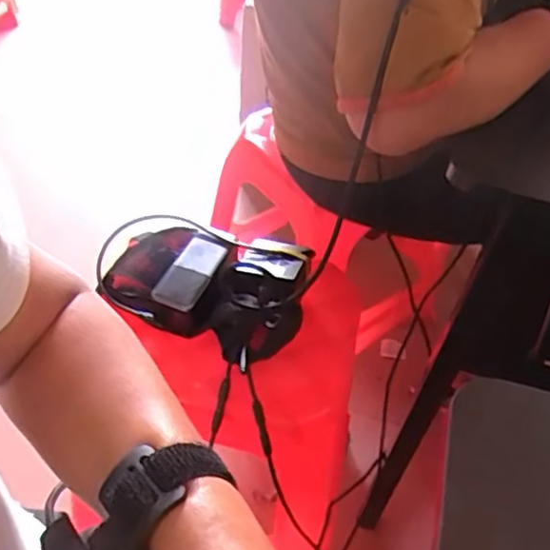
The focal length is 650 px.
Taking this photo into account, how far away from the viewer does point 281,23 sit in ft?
2.260

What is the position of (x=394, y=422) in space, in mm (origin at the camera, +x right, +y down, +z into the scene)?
(223, 277, 1214)

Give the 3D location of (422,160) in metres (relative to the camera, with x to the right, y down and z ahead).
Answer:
(0.163, -0.127, 0.730)

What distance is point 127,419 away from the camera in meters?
0.302

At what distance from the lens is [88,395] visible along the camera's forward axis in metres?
0.312

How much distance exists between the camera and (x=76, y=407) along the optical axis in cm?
31.2

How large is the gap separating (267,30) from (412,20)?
22.9cm

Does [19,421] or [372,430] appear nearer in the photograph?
[19,421]

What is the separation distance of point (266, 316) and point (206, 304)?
6.8 centimetres

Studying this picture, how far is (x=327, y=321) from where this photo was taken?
779mm

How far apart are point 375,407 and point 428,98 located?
0.812 metres

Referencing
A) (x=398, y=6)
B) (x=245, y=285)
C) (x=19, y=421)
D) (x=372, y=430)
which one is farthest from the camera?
(x=372, y=430)

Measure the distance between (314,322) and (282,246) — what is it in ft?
0.320

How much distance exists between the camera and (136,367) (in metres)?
0.328

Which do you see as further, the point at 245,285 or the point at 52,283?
the point at 245,285

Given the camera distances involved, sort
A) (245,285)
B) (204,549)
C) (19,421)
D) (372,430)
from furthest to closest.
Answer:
(372,430)
(245,285)
(19,421)
(204,549)

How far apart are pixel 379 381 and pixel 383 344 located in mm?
73

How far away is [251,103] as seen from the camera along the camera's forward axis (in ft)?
4.653

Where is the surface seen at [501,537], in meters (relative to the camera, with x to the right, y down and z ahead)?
(0.119, 0.138, 0.340)

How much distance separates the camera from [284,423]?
69.4 centimetres

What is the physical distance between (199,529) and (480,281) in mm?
610

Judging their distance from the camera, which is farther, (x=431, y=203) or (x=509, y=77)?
(x=431, y=203)

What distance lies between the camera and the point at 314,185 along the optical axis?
0.876 metres
